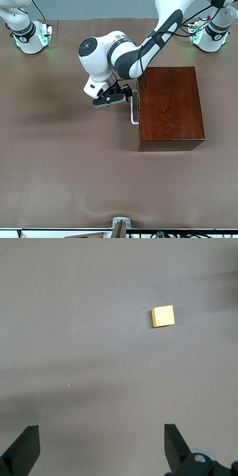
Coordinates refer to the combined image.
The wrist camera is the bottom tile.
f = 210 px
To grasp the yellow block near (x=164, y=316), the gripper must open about 0.058 meters.
